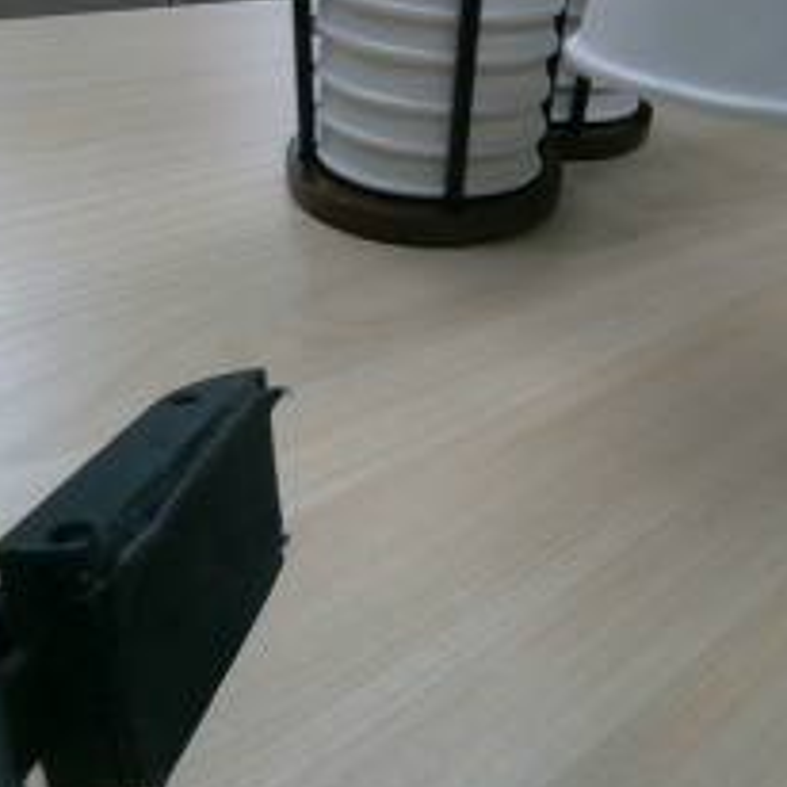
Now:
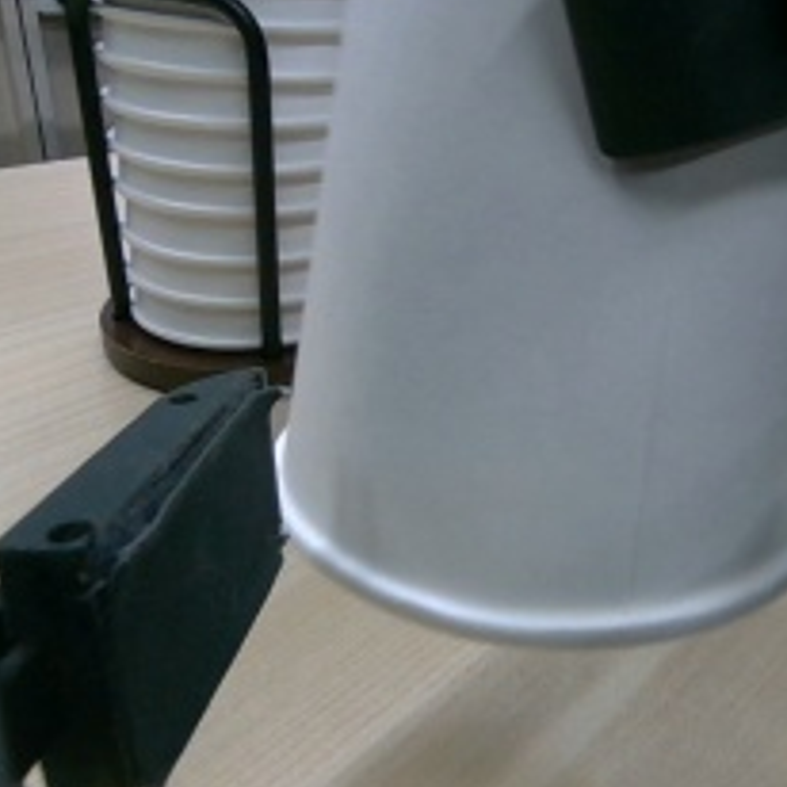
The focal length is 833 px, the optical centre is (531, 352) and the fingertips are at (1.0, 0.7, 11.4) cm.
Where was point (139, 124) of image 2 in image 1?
out of view
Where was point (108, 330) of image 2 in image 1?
[294, 168]
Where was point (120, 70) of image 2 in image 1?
out of view
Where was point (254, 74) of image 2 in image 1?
out of view
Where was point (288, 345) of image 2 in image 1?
[469, 198]
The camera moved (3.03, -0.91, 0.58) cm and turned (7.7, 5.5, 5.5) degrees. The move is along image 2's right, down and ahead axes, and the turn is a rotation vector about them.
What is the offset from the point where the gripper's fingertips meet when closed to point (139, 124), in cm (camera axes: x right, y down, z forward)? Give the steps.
Match in image 1: out of view, so can't triangulate
Estimated depth ~ 25.5 cm
Right of the camera = (x - centre x) * depth / focal length = (139 - 531) * 25.5 / 833 = -12.0 cm
Down from the camera = (y - centre y) * depth / focal length = (124 - 352) * 25.5 / 833 = -7.0 cm
From the fingertips = (right, down, depth) - fingertips = (-12.0, -7.0, 25.5) - (1.0, 0.7, 11.4) = (-13.0, -7.7, 14.1) cm
Is that point where the fingertips would close? no
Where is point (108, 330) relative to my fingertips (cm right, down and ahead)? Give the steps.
Match in image 1: (294, 168)
Lens distortion: small
Corrected for the turn = (294, 168) rotated by (-7.7, -5.5, -5.5) degrees = (199, 306)
Shift in x = 199 - 108 = 91 px
Pixels from centre = 199 - 531 = -332 px
Depth = (focal length * move right - pixels from centre * move ahead) / shift = (833 * 3.03 - (-332) * 0.58) / 91 = (2523.99 - (-192.56)) / 91 = 2716.55 / 91 = 29.9 cm
Right of the camera = (x - centre x) * depth / focal length = (108 - 531) * 29.9 / 833 = -15.2 cm
Down from the camera = (y - centre y) * depth / focal length = (330 - 352) * 29.9 / 833 = -0.8 cm
From the fingertips = (right, down, depth) - fingertips = (-15.2, -0.8, 29.9) - (1.0, 0.7, 11.4) = (-16.2, -1.5, 18.5) cm
Is that point where the fingertips would close? no
